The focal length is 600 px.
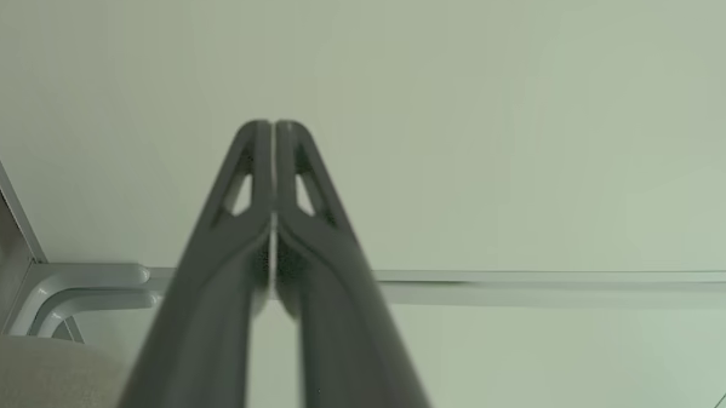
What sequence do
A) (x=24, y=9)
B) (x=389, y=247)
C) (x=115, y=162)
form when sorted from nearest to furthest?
(x=24, y=9)
(x=115, y=162)
(x=389, y=247)

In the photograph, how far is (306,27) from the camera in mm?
607

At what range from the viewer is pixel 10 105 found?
64.6 centimetres

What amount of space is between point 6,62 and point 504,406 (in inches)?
40.21

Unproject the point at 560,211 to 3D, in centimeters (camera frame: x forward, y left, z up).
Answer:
(82.7, -25.1, -0.5)

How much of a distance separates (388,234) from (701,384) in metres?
0.642

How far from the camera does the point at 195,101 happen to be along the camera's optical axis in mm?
664

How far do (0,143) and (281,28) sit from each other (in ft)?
1.319

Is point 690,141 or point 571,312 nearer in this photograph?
point 690,141

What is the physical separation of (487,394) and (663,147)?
0.595 m

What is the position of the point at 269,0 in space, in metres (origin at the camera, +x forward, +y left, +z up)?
(0.580, 0.093, 0.209)

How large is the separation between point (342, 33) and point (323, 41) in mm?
23

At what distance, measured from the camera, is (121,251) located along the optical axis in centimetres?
84.7

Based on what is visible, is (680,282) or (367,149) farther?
(680,282)

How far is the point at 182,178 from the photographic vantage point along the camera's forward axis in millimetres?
752

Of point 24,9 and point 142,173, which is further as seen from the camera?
point 142,173

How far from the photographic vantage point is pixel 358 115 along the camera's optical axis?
697 millimetres

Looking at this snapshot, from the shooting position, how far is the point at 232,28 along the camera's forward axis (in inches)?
23.58

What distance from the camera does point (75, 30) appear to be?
1.912 feet

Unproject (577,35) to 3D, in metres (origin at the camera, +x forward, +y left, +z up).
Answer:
(0.630, -0.219, 0.174)

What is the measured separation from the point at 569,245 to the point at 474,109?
0.280 m

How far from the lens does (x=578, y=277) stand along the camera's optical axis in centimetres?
92.9

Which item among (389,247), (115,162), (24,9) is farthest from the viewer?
(389,247)
